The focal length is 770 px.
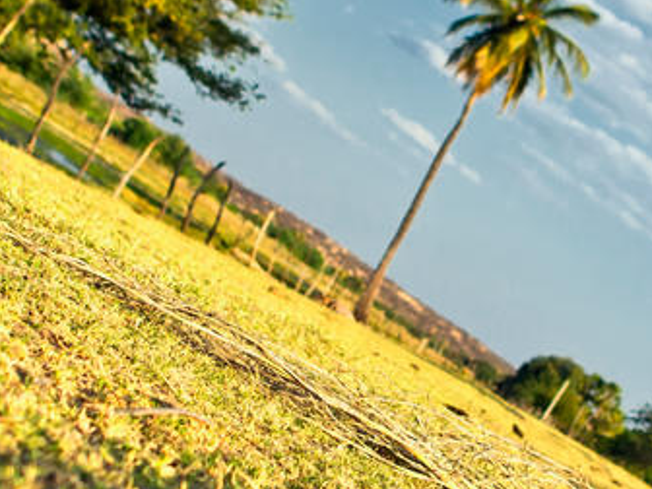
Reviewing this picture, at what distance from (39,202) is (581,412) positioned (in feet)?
108

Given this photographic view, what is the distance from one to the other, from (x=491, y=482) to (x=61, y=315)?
3731 mm

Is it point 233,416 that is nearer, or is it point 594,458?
point 233,416

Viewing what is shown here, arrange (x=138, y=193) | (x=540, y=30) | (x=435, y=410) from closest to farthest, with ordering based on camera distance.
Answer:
1. (x=435, y=410)
2. (x=540, y=30)
3. (x=138, y=193)

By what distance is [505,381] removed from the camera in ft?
151

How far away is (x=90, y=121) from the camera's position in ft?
166

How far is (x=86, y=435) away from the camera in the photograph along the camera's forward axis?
142 inches

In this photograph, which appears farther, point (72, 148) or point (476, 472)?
point (72, 148)

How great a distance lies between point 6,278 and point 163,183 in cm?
3587

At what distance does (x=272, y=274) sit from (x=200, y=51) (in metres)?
6.89

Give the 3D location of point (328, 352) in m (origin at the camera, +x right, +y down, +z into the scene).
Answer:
(0.11, 1.52, 10.78)

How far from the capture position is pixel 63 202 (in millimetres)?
10512

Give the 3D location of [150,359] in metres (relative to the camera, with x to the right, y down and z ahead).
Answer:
(-1.11, 0.77, 5.26)

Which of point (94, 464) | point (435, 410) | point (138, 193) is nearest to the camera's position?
point (94, 464)

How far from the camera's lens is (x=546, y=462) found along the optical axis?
29.0 feet

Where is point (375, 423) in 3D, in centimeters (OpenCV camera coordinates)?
(43, 145, 612)

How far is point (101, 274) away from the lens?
6.77 metres

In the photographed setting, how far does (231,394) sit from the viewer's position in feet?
17.8

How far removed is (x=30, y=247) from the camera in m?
6.73

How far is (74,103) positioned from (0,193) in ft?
150

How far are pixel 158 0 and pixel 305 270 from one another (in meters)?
10.1

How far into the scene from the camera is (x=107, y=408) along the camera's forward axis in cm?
397

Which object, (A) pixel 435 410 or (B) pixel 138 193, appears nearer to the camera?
(A) pixel 435 410
